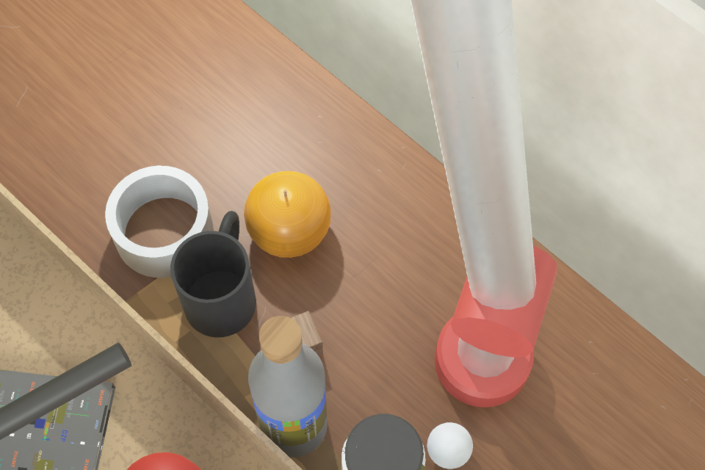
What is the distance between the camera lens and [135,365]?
1.006 meters

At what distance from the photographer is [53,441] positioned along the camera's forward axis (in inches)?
37.80

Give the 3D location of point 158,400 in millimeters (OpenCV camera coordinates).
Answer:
(-175, 149, 992)

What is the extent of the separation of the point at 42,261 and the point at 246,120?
9.71 inches

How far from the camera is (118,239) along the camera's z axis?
3.307ft

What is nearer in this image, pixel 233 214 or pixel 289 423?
pixel 289 423

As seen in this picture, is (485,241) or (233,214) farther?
(233,214)

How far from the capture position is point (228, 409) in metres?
0.917

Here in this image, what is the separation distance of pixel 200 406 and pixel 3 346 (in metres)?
0.194

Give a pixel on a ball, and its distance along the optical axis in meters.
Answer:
(449,445), 0.939 meters

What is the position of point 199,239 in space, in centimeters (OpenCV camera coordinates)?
(-13.6, 0.4, 97.3)

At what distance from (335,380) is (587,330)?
9.47 inches

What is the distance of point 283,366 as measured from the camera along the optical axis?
79.1 cm

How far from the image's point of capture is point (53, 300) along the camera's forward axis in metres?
1.032

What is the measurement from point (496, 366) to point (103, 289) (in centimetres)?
34.7

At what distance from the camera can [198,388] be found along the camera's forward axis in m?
0.960

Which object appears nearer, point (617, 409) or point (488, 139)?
point (488, 139)

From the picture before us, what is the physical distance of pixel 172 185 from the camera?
3.458 feet

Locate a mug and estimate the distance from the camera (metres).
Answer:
[214, 277], 1.040 metres
